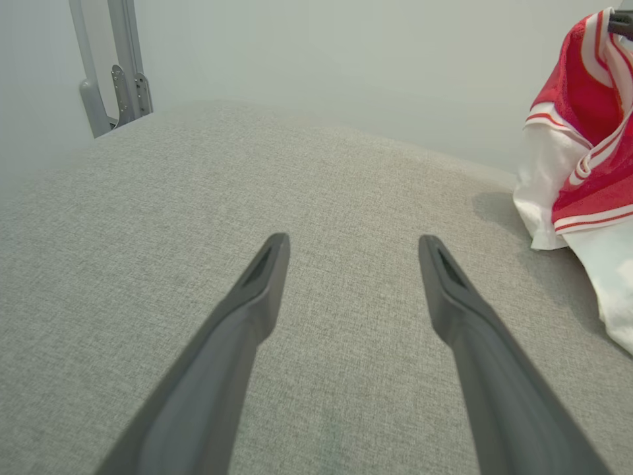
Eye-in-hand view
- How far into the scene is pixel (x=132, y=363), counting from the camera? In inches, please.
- roughly 6.9 in
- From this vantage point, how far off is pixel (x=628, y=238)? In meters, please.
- roughly 0.212 m
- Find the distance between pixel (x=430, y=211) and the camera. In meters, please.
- roughly 0.298 m
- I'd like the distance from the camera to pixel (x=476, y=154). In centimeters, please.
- roughly 69.0 cm
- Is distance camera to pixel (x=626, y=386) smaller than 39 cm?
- yep
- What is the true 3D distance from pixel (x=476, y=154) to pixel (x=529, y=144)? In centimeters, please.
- roughly 47.8 cm
